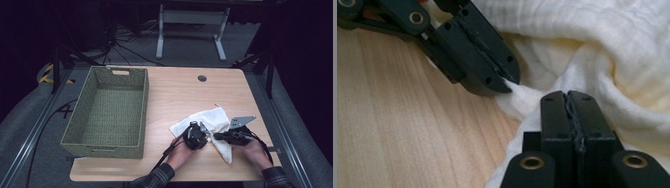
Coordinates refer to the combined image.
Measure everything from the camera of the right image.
> What depth would a depth sensor at the camera report for point x=612, y=115 in inches? Leave out the unit.
3.9
> Compute the depth of point x=601, y=40 in camera coordinates. I need it in inches. Leave out the unit.
4.0
> Where along the depth axis is point x=654, y=74, counting from the camera in inches? Leave out the unit.
3.8
> Which is the more faraway one, point x=559, y=104 or point x=438, y=148?
point x=438, y=148
> Point x=654, y=12 and point x=559, y=104: distance in inches? Leave out the unit.
2.5
> Guess how far point x=661, y=65 is from the lens. I need it in inches. Leave out the unit.
3.8
> Please tell me the depth of point x=654, y=12 as seen from the camera. I need it in inches. Leave out the unit.
4.6
